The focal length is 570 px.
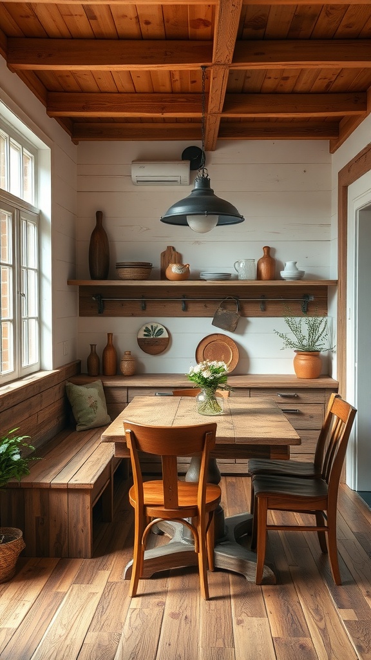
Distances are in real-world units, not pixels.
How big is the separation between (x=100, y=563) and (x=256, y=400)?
1.42 metres

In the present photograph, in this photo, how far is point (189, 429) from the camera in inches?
95.6

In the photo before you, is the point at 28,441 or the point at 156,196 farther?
the point at 156,196

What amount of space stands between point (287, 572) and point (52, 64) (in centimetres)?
305

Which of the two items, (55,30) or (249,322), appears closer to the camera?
(55,30)

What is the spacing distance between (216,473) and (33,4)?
263 centimetres

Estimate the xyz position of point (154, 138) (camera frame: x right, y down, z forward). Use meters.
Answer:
(-0.26, -1.62, 4.80)

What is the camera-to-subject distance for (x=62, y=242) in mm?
4480

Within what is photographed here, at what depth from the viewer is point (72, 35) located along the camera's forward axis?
10.5ft

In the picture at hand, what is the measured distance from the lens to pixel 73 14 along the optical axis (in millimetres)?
2914

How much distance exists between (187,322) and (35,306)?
1.44 meters

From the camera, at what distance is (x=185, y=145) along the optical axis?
4914 millimetres

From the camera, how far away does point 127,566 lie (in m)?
2.83

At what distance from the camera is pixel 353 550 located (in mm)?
3186

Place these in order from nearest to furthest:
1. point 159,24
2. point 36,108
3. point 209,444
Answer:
point 209,444
point 159,24
point 36,108

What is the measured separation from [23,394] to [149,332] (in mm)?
1752

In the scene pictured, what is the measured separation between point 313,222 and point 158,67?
216 cm

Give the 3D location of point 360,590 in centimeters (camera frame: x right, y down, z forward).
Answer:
(84, 125, 272)

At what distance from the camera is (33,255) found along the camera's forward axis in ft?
13.1

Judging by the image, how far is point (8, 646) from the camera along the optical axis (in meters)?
2.24

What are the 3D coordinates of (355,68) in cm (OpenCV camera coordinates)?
(106, -164, 354)

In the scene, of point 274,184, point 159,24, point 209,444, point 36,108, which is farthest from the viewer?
point 274,184

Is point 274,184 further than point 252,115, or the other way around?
point 274,184
